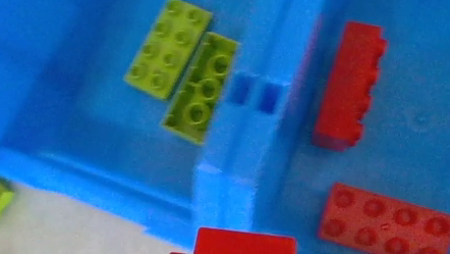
### Does the red lego at <354, 72> fit in 4.4 cm of space side to side? Yes or no?
yes

### wondering how long the red lego at <354, 72> is
Use centimeters.
approx. 6.8 cm

### Report the point-to-point distance between the blue tray at <17, 35> and the red lego at <354, 72>. Use centimeters.
approx. 18.0 cm

